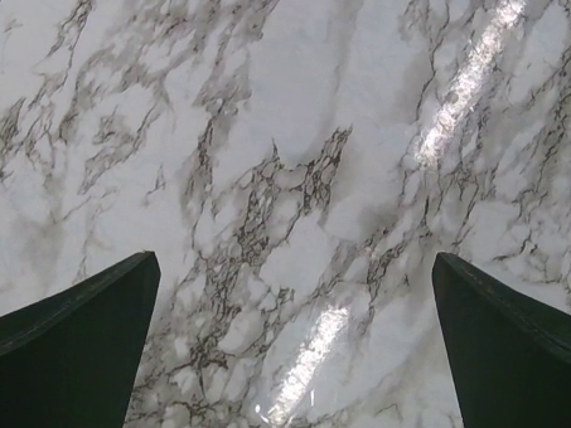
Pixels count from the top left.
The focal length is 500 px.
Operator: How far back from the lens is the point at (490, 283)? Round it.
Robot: The point at (490, 283) sits about 11 centimeters away.
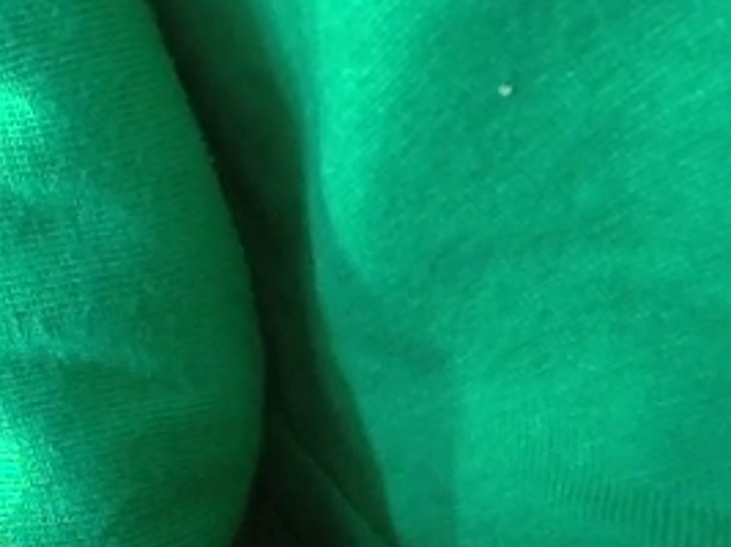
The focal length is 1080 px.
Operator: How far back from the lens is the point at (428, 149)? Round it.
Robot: The point at (428, 149) sits about 8 centimeters away.
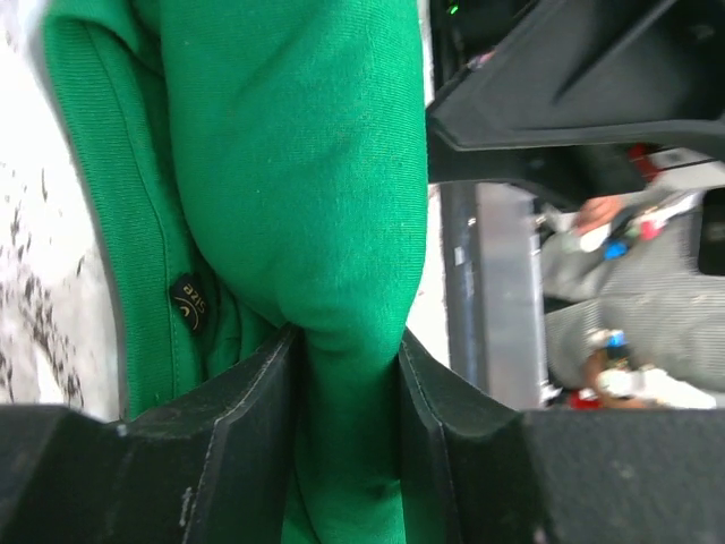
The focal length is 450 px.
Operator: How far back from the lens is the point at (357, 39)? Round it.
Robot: The point at (357, 39) sits about 10 centimeters away.
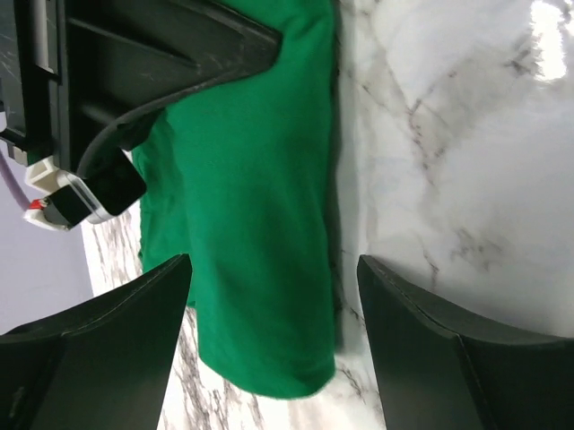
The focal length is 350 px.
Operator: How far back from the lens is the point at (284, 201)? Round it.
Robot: The point at (284, 201) sits about 14 centimeters away.
